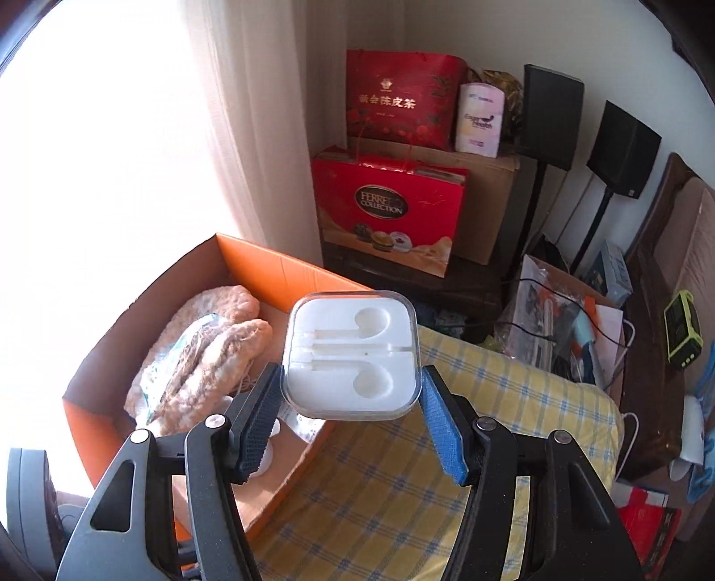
[request] With sorted(objs, key=lambda o: -o.x), would the beige fluffy oven mitt at [214, 334] appear before or after a detection at the image's centre column?
[reply] after
[request] Taking max over x of the image's centre point and the cardboard box at [487, 192], which would be picked, the centre or the object?
[reply] the object
